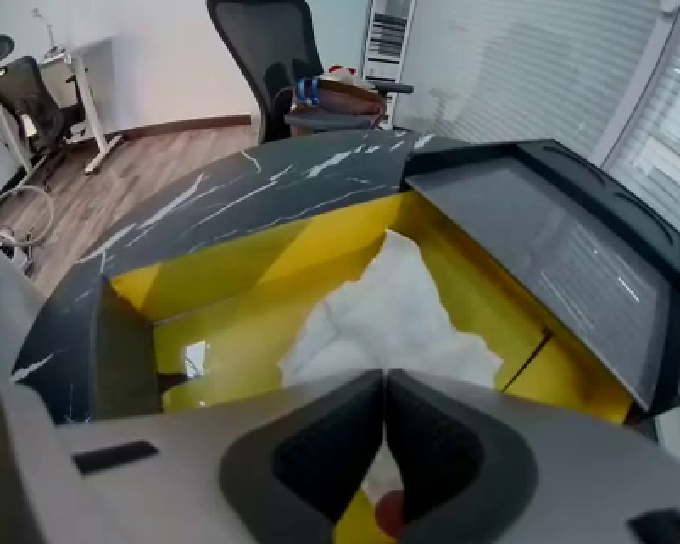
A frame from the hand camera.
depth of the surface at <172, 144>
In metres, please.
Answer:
1.682
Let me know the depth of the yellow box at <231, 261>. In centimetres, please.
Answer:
14.8
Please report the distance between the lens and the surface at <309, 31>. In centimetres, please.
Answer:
80.9
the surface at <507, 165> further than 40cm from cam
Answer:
Nope
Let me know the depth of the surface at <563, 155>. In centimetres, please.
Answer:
20.7
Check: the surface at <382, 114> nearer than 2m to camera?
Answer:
Yep
